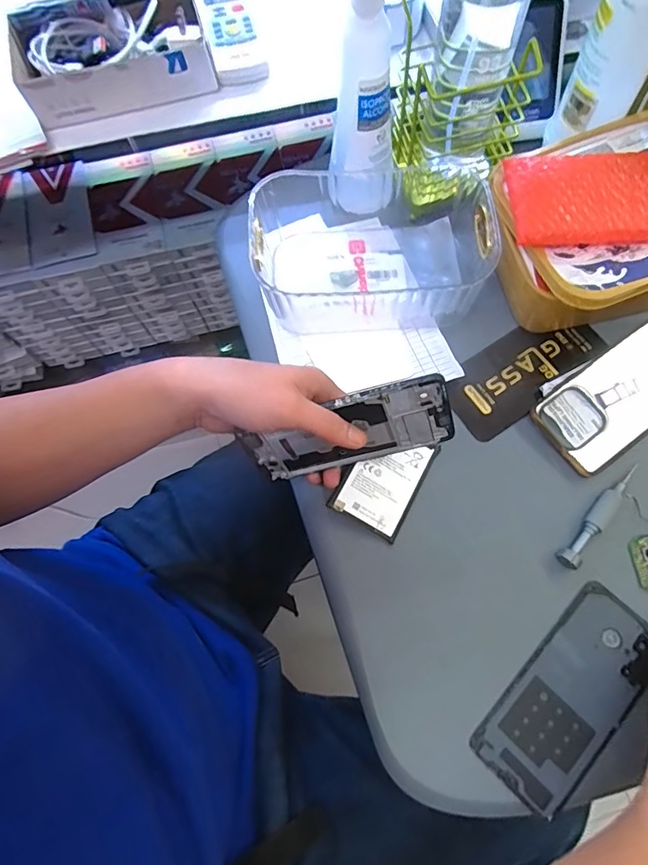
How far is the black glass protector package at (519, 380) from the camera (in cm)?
44.8
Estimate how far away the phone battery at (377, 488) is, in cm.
40.7
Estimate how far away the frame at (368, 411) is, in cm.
37.1
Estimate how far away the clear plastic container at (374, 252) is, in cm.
46.2
